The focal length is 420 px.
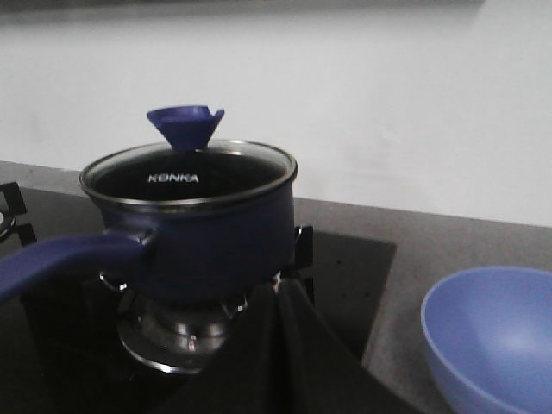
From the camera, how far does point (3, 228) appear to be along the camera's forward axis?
0.59 metres

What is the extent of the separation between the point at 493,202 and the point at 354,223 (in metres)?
0.18

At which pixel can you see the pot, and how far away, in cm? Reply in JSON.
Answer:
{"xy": [203, 234], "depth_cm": 29.5}

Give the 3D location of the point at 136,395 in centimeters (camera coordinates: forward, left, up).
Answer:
(32.3, 10.8, -15.0)

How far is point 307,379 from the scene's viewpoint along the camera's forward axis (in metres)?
0.07

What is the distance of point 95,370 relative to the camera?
1.148ft

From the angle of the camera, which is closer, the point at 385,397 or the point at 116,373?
the point at 385,397

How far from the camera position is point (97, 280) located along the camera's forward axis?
0.37 meters

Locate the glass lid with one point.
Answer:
(185,175)

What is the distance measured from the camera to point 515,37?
477 millimetres

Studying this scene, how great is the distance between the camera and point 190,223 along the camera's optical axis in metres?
0.29

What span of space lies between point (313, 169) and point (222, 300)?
338 millimetres

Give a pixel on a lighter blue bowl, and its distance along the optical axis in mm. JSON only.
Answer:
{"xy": [492, 337], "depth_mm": 338}

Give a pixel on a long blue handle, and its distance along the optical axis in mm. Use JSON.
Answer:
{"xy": [65, 260], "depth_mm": 234}

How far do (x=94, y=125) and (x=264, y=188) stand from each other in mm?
536

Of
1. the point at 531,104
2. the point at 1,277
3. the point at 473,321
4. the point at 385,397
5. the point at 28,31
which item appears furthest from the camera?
the point at 28,31

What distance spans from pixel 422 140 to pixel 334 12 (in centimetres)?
19.8

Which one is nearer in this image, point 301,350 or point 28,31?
point 301,350

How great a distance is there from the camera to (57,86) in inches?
28.38

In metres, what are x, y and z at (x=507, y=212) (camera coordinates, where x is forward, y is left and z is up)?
(0.558, -0.299, -0.019)

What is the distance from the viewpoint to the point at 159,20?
24.05 inches
